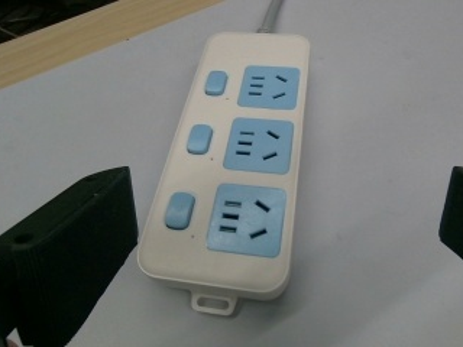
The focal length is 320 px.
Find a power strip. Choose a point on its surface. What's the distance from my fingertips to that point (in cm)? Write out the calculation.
Where the fingertips would meet: at (293, 179), depth ≈ 11.2 cm
Power strip: at (216, 243), depth ≈ 14.3 cm
Forward = object depth - fingertip depth = 14.3 - 11.2 = 3.1 cm
Right of the fingertips ≈ -3.2 cm
Down from the fingertips ≈ 3.0 cm
Distance = sqrt(forward^2 + right^2 + down^2) = sqrt(3.1^2 + (-3.2)^2 + 3.0^2) = 5.4 cm
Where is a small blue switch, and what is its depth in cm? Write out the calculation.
Pixel: (178, 216)
Edges: (175, 229), (183, 192)
Size in the image = sqrt((183 - 175)^2 + (229 - 192)^2) = 38 px
True size ≈ 1.8 cm
Depth = focal length * true size / size in the image = 320 * 1.8 / 38 = 15.2 cm
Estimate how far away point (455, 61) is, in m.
0.228
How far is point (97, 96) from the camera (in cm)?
23.7
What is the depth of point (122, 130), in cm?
21.8
